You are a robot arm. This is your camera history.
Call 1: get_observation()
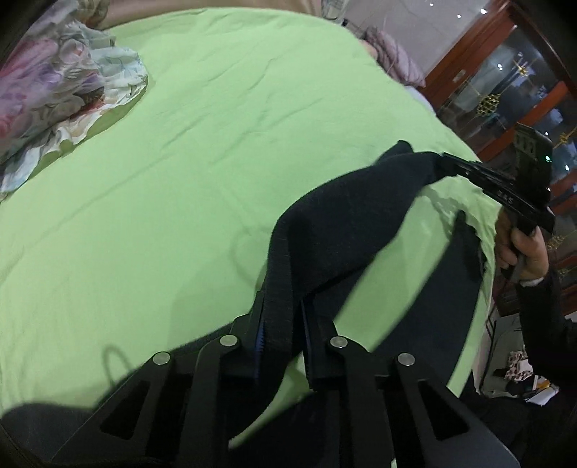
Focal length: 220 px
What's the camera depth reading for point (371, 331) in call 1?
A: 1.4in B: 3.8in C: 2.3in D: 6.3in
D
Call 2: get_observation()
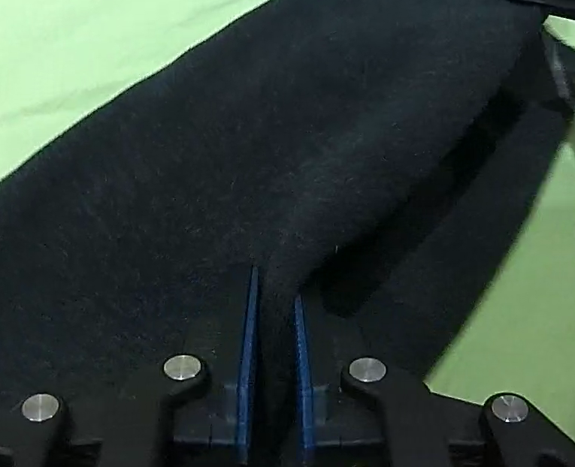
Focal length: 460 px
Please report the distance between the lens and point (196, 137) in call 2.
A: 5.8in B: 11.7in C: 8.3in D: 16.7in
A
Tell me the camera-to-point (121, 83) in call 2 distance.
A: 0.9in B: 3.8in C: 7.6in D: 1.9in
C
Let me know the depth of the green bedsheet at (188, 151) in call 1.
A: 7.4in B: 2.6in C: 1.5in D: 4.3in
A
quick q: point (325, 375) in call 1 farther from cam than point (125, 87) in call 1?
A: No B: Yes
A
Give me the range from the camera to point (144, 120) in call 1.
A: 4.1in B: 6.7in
B
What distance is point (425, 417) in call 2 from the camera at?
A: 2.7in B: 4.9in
A
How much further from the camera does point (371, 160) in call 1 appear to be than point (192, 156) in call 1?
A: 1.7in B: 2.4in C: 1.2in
A
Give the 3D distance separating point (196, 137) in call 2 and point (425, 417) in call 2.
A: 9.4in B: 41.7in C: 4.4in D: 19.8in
C
